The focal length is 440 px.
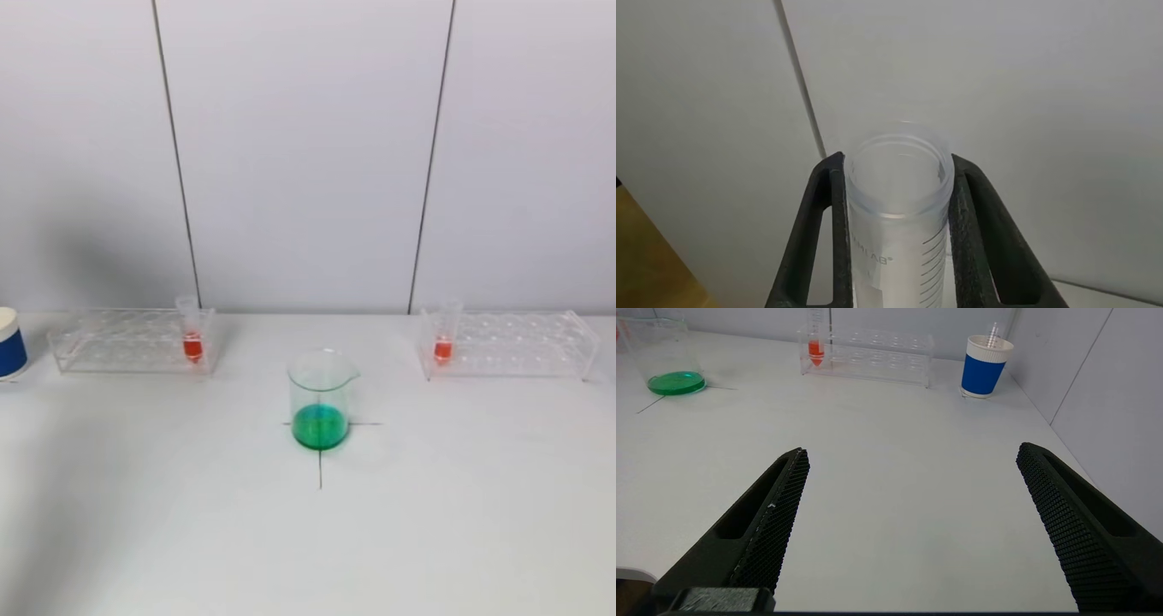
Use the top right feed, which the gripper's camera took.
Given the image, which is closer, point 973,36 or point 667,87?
point 973,36

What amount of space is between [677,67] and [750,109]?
0.263 feet

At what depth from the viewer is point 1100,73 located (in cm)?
26.4

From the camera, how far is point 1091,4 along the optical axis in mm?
241

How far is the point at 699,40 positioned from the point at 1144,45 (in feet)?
1.06

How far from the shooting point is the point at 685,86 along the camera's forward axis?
1.390 feet

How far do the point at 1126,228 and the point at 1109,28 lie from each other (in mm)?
162

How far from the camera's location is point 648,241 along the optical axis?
1521mm

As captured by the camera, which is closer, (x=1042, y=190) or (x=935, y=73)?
(x=935, y=73)

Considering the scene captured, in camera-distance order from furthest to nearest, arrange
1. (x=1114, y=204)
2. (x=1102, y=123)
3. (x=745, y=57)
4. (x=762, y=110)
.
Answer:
(x=762, y=110)
(x=745, y=57)
(x=1114, y=204)
(x=1102, y=123)

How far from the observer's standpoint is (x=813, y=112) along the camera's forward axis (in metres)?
0.37

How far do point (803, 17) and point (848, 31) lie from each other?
0.04 meters

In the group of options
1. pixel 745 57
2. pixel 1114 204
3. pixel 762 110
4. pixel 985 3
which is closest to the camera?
pixel 985 3

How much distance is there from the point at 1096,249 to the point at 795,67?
0.28 m

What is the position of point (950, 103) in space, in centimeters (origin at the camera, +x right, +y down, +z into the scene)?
(4.2, -3.5, 31.6)

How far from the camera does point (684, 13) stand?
35.4 centimetres

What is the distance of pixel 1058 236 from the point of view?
0.37 meters

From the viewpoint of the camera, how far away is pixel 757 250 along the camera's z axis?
0.65 meters

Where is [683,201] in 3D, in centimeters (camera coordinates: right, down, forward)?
(-30.9, 7.0, 64.0)

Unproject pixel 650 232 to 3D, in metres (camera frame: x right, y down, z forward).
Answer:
(-0.873, 0.287, 1.545)

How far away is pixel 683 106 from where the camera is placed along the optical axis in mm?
452

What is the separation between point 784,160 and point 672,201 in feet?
1.06

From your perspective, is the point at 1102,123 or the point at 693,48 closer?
the point at 1102,123
